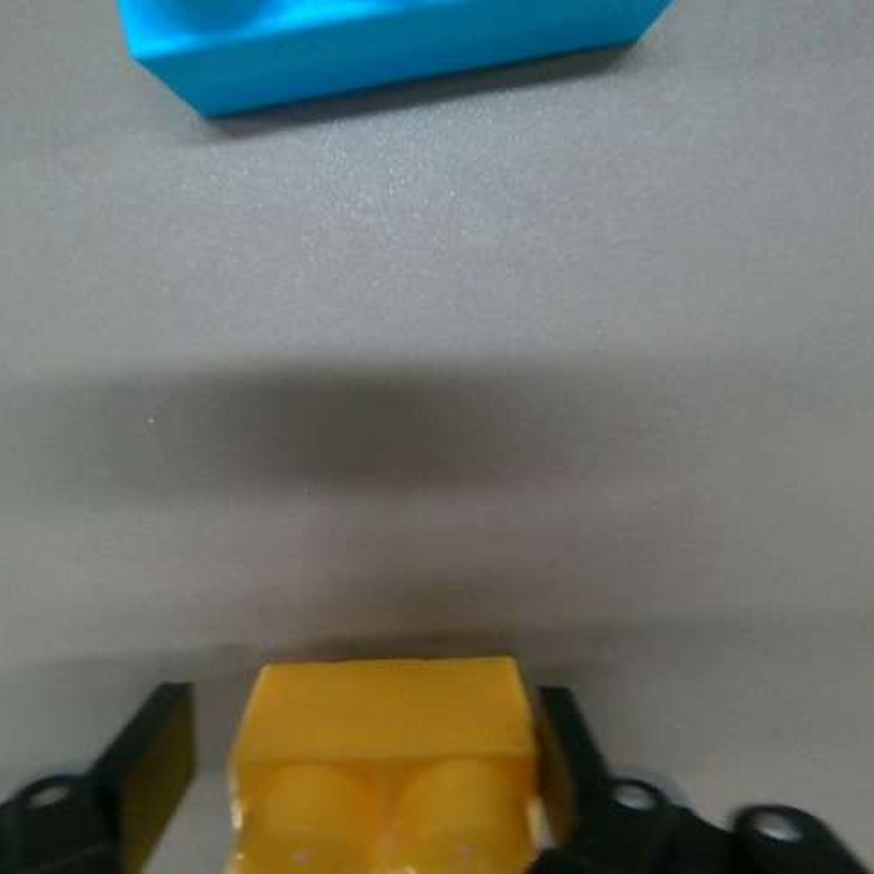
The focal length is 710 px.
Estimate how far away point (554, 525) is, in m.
0.166
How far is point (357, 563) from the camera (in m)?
0.167
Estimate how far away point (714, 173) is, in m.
0.149
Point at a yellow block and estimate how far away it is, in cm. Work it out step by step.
Pixel: (394, 765)
Endpoints: (230, 765), (536, 765)
Size in the image = 536 - 230 = 306 px
Physical size ≈ 6.1 cm
Distance from the camera = focal length · physical size / size in the image = 710 · 6.1 / 306 = 14.2 cm
